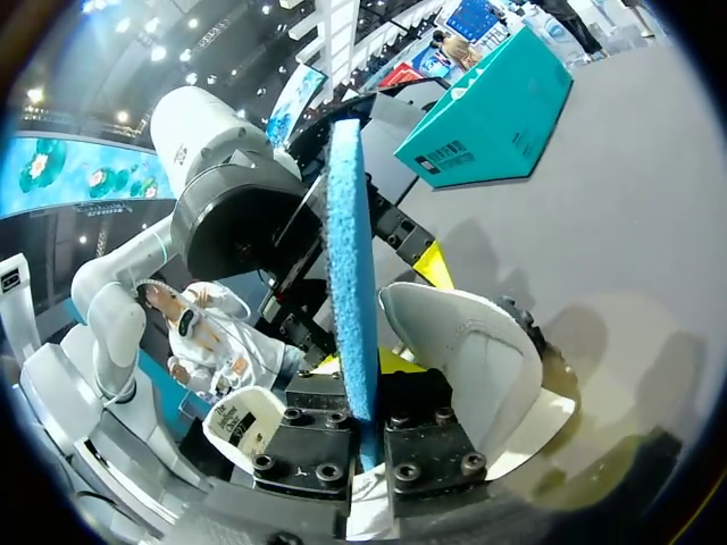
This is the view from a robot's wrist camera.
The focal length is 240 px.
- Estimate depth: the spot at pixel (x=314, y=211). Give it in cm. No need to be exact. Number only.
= 15
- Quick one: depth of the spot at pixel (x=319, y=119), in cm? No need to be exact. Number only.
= 228
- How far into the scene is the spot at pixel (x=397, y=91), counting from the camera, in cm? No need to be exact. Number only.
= 227
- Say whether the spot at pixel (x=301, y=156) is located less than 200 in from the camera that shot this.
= Yes.
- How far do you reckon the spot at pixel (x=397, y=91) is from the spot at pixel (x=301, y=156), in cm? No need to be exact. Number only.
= 134
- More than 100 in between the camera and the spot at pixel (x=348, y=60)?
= Yes.
